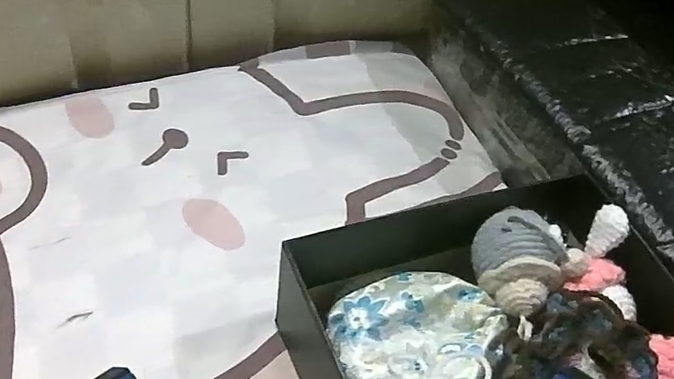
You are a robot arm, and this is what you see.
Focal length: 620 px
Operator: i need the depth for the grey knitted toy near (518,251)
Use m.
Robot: 0.319 m
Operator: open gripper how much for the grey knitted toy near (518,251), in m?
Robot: 0.054 m
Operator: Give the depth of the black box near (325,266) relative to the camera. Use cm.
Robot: 31.7 cm
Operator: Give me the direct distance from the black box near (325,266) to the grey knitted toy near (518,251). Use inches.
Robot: 4.0 in
